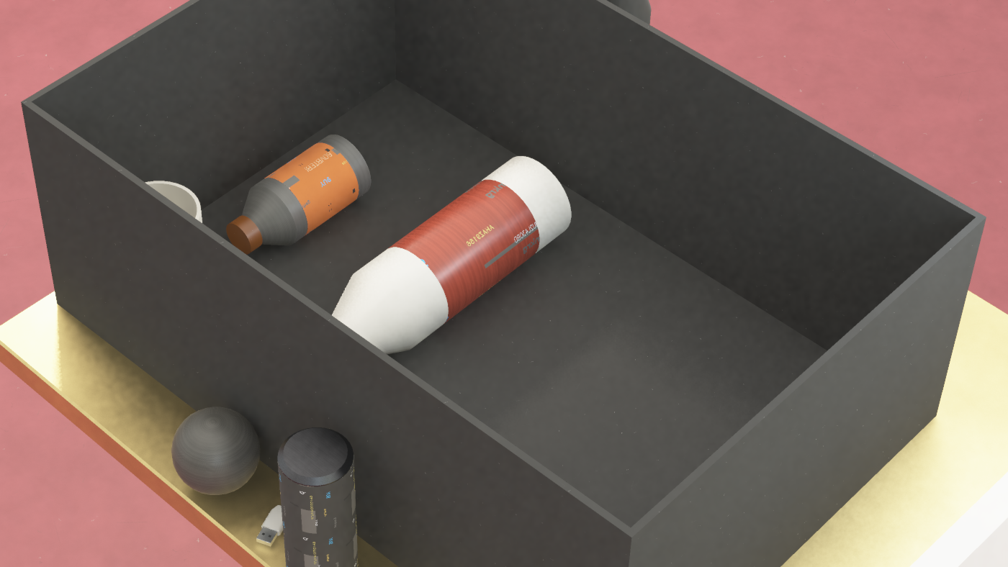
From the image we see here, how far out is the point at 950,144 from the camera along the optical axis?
9.538 ft

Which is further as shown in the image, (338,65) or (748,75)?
(748,75)

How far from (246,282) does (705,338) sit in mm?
425

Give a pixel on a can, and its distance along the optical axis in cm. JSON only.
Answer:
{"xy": [318, 499], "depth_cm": 152.0}

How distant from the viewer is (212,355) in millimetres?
1650

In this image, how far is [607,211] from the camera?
1.889 metres

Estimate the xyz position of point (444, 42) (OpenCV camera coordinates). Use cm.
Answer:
(-5.2, -21.2, 192.2)

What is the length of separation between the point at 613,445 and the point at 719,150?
0.820 ft

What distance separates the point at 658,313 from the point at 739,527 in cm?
32.7

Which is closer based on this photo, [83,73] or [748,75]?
[83,73]

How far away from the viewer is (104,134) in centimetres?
173.0

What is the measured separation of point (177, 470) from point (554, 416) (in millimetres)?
299

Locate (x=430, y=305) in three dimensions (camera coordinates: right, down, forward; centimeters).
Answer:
(-5.8, 1.7, 173.2)

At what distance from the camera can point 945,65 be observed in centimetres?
302.3

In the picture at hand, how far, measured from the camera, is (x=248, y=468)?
163.7 centimetres

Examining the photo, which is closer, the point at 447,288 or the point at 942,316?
the point at 942,316

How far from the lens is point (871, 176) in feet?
5.364

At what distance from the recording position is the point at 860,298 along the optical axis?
1.718 meters
